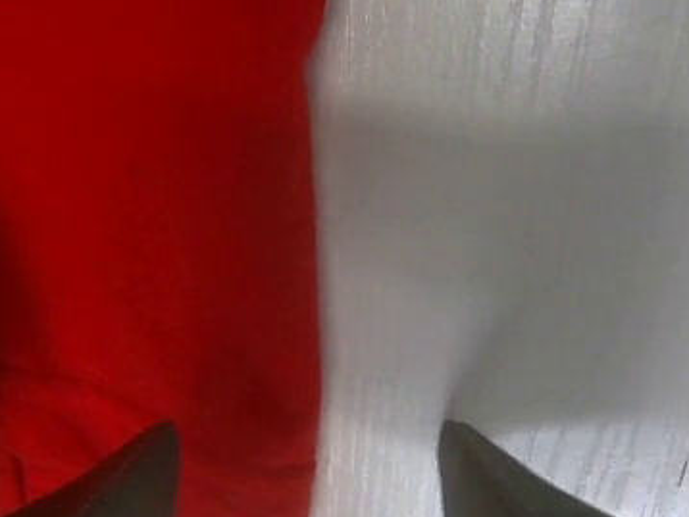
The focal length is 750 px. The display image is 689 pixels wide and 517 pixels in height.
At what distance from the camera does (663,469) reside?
0.15m

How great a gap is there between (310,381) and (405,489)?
0.04 meters

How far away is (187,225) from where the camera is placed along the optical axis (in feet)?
0.50

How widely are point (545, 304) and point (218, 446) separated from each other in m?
0.08

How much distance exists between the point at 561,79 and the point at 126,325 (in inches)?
4.06

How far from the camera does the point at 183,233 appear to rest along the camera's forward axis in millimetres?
153

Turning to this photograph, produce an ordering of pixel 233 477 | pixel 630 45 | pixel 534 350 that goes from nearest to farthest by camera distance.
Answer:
pixel 630 45, pixel 534 350, pixel 233 477

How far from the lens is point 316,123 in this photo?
0.14m

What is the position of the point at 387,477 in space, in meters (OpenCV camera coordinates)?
(0.010, 0.050, 0.169)

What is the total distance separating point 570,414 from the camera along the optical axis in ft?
0.49

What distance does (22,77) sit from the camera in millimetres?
155

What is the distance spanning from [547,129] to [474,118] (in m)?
0.01

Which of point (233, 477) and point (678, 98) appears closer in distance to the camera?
point (678, 98)

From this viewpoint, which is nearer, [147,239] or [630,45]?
[630,45]

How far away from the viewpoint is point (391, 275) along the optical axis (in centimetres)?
15.0

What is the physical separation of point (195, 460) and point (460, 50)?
106 millimetres

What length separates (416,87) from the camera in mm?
136

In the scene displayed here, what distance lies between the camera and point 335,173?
146 millimetres

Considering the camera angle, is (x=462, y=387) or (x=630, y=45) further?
(x=462, y=387)

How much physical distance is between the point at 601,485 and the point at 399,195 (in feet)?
0.24

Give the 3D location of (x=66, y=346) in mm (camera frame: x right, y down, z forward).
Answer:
(-67, 21, 176)

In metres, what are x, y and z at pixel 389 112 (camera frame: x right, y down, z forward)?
(0.008, -0.026, 0.139)

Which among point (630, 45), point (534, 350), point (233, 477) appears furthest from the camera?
point (233, 477)
